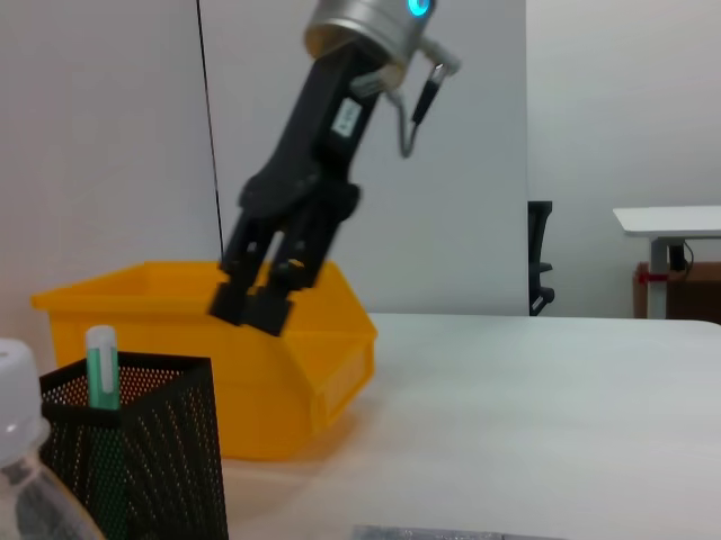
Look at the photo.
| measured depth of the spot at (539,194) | 236.7 cm |
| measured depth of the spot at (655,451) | 46.9 cm |
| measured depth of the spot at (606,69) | 225.9 cm |
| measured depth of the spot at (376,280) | 90.1 cm |
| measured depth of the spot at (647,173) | 231.0 cm |
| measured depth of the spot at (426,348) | 72.3 cm |
